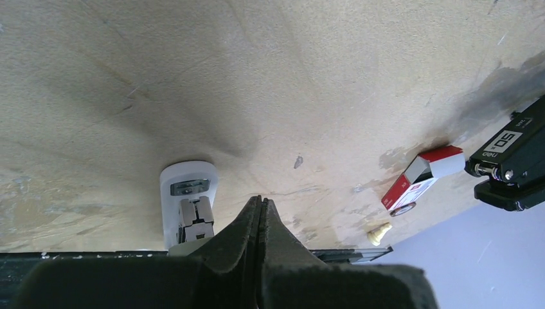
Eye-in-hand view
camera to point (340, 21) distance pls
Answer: 10.2 cm.
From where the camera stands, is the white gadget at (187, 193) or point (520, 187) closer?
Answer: The white gadget at (187, 193).
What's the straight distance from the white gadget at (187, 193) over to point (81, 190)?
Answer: 5.0 cm.
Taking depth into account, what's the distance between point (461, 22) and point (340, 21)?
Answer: 6.5 cm.
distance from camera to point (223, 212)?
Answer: 20.6 cm.
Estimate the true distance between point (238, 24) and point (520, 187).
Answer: 20.0 cm.
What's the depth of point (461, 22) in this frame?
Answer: 12.5 cm.
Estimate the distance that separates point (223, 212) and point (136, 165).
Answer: 8.8 cm.
